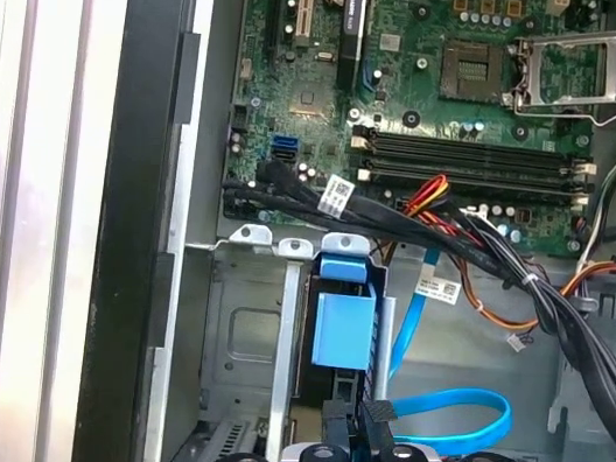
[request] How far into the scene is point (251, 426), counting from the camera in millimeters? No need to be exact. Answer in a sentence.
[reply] It's roughly 303 millimetres from the lens.
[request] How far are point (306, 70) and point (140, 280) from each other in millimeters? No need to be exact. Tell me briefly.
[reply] Approximately 211 millimetres.
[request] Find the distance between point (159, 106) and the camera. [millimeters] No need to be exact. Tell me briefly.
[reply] 154 millimetres or so.
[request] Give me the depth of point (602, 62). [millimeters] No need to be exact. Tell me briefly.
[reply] Maybe 294 millimetres.
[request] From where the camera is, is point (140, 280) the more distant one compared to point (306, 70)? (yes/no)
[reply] no
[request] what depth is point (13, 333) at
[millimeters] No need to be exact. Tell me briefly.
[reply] Somewhere near 331 millimetres.
